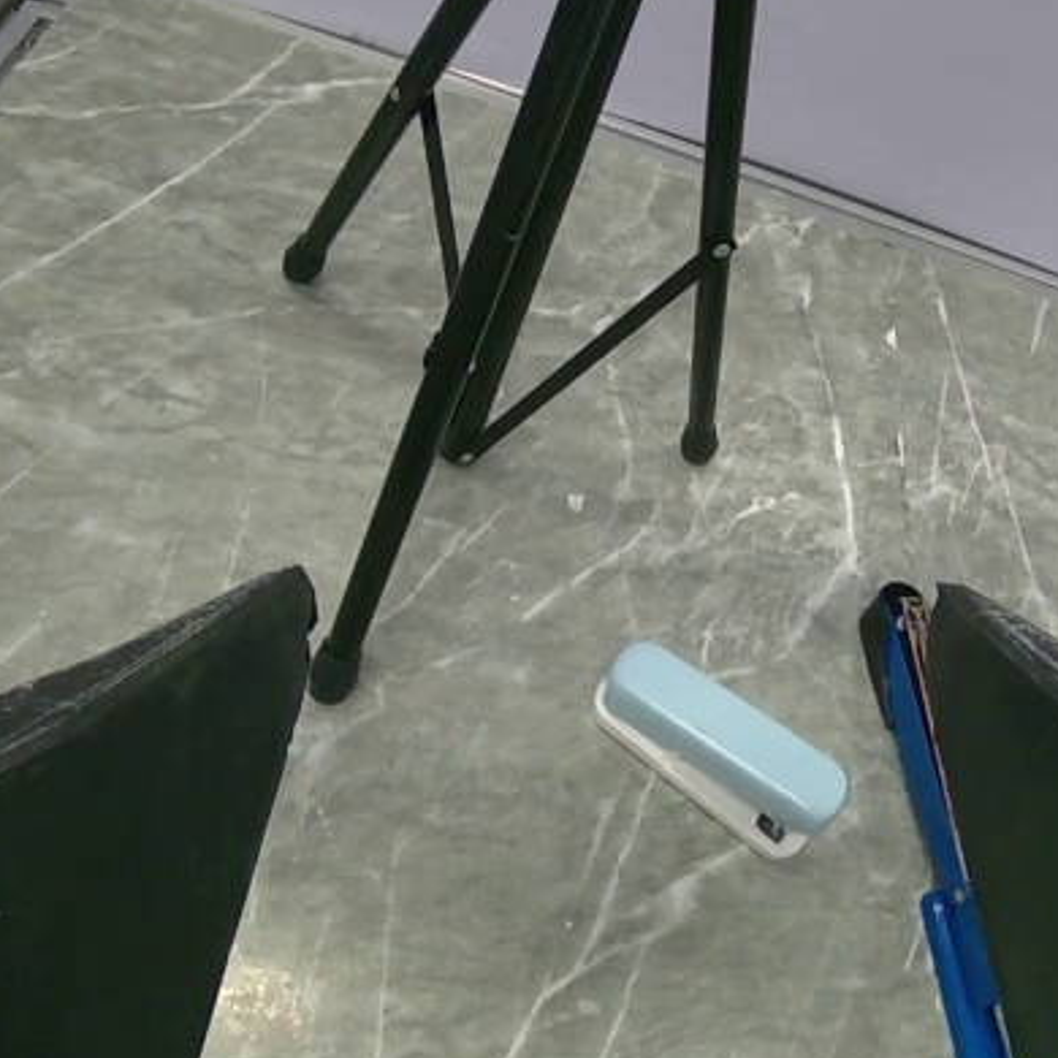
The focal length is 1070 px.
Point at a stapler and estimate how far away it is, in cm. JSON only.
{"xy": [766, 785], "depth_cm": 40.5}
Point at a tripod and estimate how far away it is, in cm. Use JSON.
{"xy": [543, 147], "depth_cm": 29.1}
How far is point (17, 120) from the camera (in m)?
0.519
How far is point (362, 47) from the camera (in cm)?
64.0
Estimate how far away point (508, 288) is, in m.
0.398
